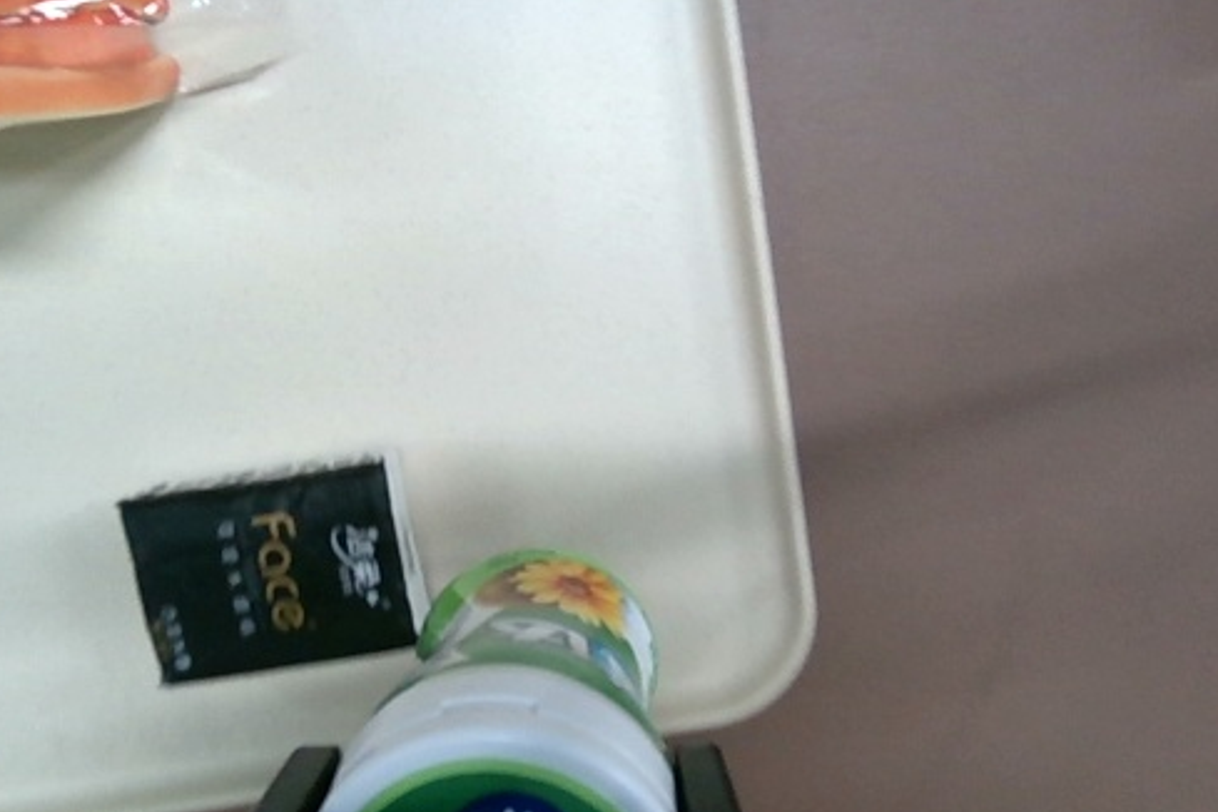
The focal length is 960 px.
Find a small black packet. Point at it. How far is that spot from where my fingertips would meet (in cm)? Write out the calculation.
Where the fingertips would meet: at (513, 782), depth ~ 15.5 cm
Small black packet: at (282, 569), depth ~ 25.4 cm
Forward = object depth - fingertip depth = 25.4 - 15.5 = 9.9 cm
Right of the fingertips ~ -6.7 cm
Down from the fingertips ~ -2.2 cm
Distance = sqrt(forward**2 + right**2 + down**2) = sqrt(9.9**2 + (-6.7)**2 + (-2.2)**2) = 12.2 cm
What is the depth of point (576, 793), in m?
0.12
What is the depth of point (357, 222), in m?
0.27
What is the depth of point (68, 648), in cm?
28.7
